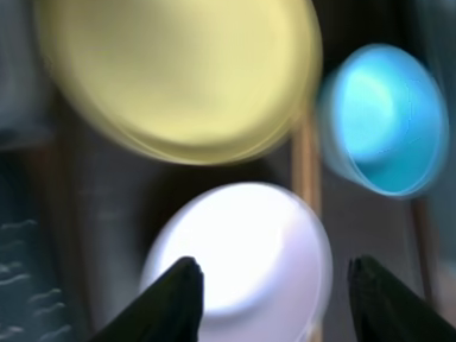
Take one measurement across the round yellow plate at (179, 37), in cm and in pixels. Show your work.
Physical span ≈ 19.4 cm
Edges: (43, 44), (320, 44)
Span in pixels = 320 − 43 = 277 px
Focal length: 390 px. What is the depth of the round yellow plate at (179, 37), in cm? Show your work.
Depth = focal length × physical span ÷ span in pixels = 390 × 19.4 ÷ 277 = 27.3 cm
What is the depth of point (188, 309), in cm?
8.2
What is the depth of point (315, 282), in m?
0.27
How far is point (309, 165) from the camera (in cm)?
32.6
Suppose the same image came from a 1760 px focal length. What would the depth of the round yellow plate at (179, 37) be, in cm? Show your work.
Depth = focal length × physical span ÷ span in pixels = 1760 × 19.4 ÷ 277 = 123.3 cm
